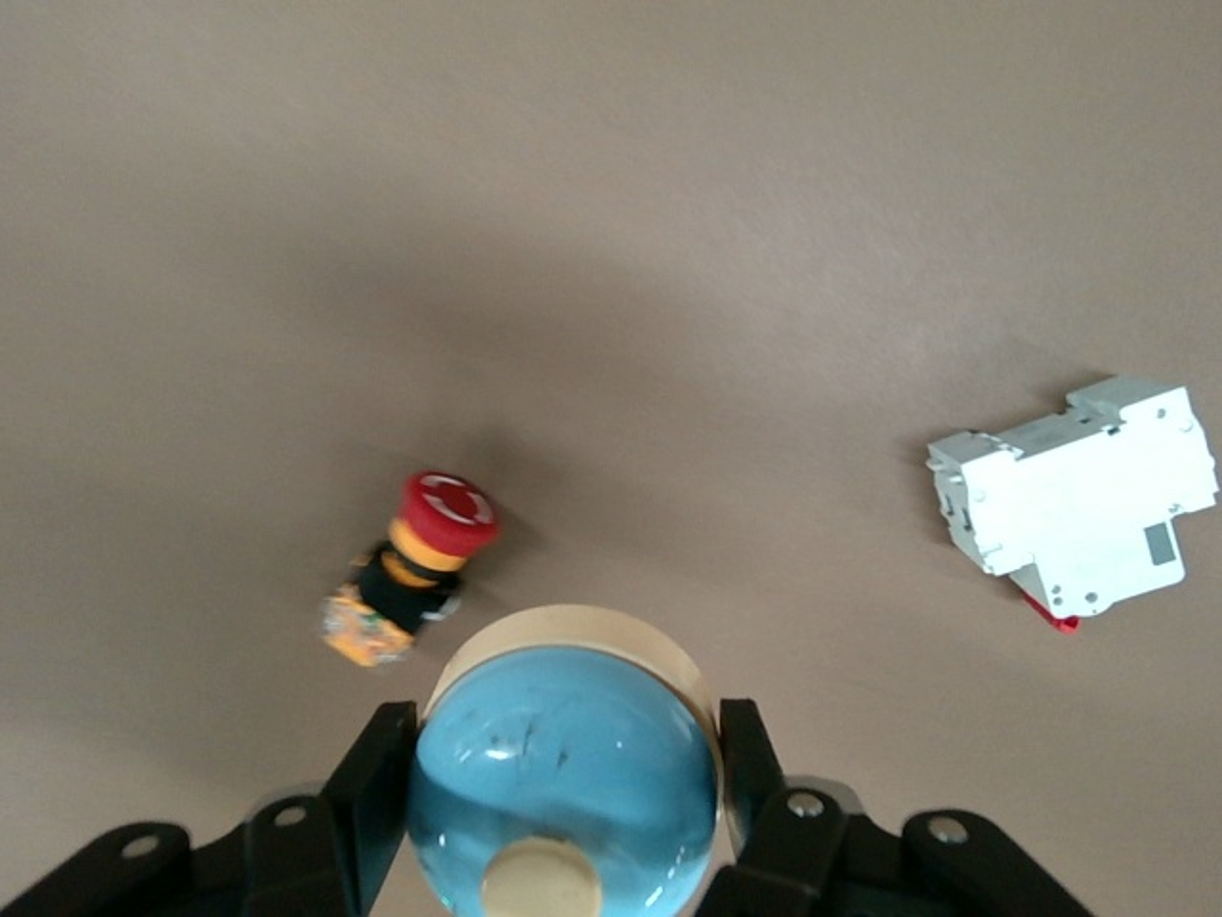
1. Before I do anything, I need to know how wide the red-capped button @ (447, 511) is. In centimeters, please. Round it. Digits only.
4
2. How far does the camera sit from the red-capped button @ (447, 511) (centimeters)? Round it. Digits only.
27
